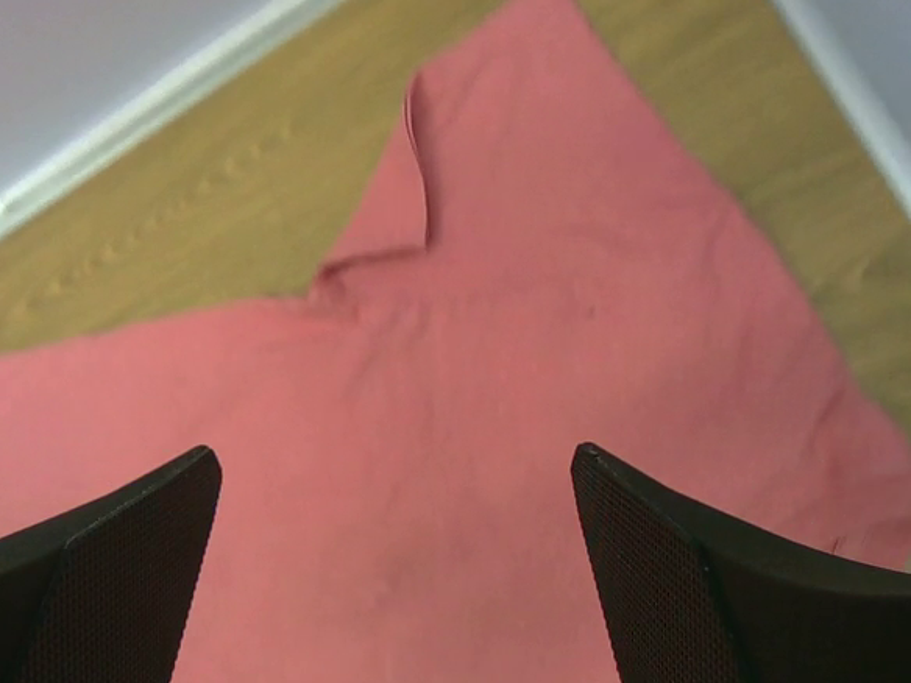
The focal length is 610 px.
1. gap between jaw tips and the pink shirt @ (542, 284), in millimeters? Digits only.
208
